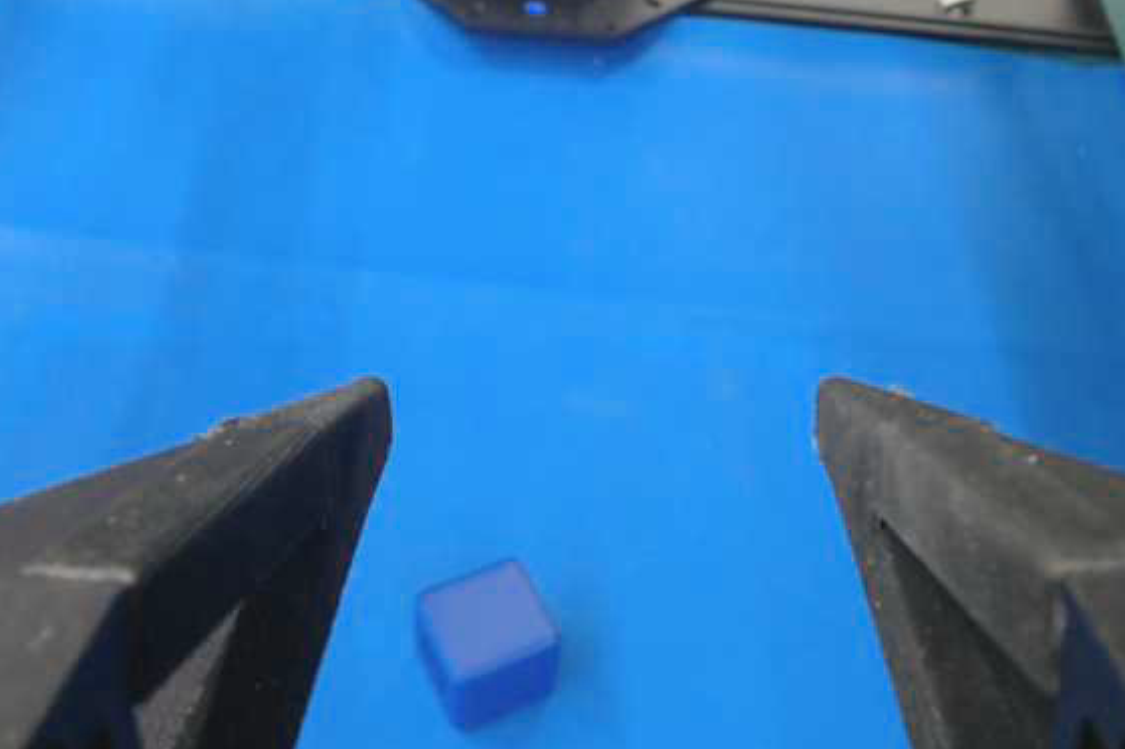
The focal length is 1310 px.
### Width across the blue block near (488, 641), please. Report lengths in centimetres. Just the number.
4.7

